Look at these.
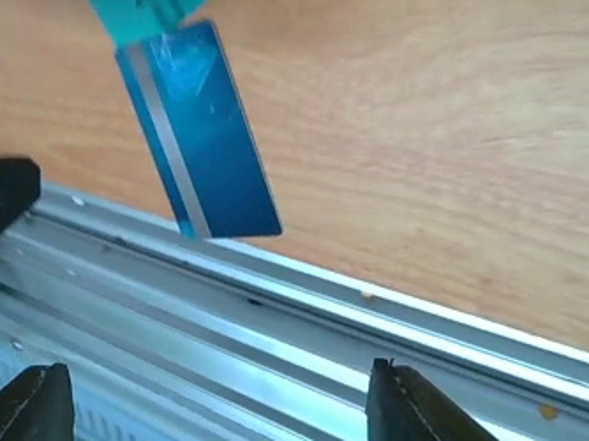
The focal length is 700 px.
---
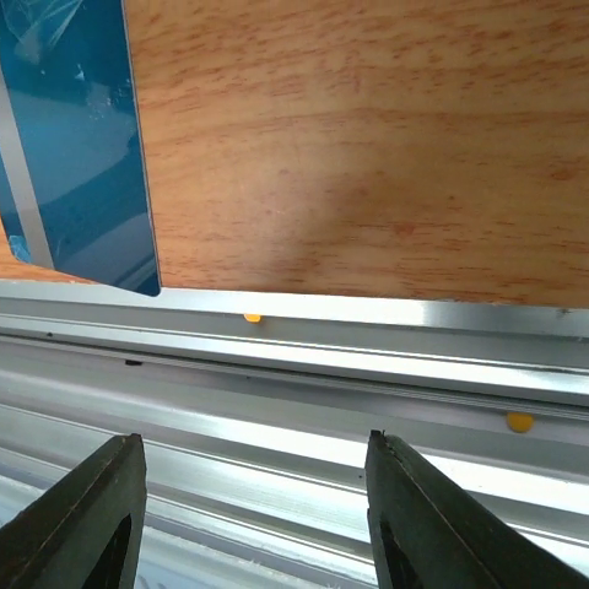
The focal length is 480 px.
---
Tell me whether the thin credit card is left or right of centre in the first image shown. left
